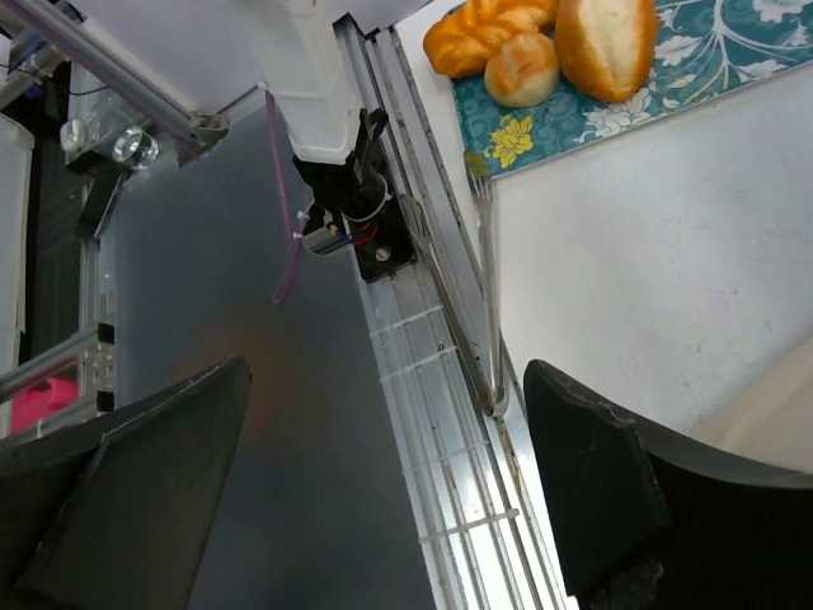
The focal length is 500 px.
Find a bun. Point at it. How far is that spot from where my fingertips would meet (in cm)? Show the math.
Where the fingertips would meet: at (385, 368), depth ~ 14.9 cm
Bun: at (605, 37), depth ~ 46.8 cm
Forward = object depth - fingertip depth = 46.8 - 14.9 = 31.9 cm
Right of the fingertips ~ 19.5 cm
Down from the fingertips ~ -27.8 cm
Distance = sqrt(forward**2 + right**2 + down**2) = sqrt(31.9**2 + 19.5**2 + (-27.8)**2) = 46.6 cm
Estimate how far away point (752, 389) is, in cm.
39.6
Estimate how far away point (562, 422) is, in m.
0.116
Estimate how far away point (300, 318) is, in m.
0.618
